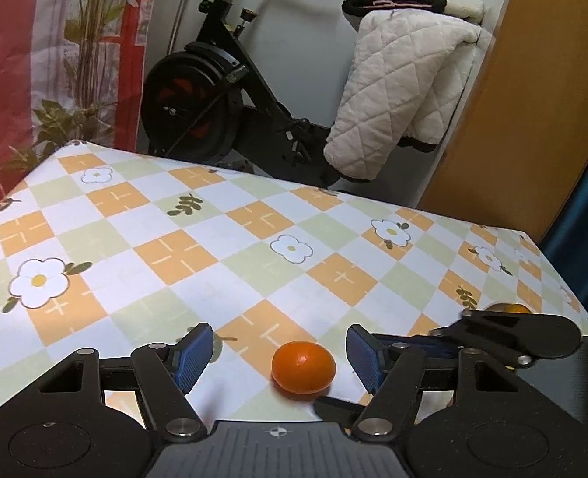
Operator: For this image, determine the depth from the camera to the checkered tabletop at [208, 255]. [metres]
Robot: Maybe 0.283 m.
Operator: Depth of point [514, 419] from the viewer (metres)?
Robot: I'd estimate 0.050 m.
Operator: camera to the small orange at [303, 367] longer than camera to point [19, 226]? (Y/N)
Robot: N
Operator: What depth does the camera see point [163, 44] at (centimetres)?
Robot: I'd say 115.6 cm.
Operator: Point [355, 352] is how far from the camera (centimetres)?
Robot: Somewhere near 13.1 cm.
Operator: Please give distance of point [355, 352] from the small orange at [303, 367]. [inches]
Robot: 2.7 in or so.
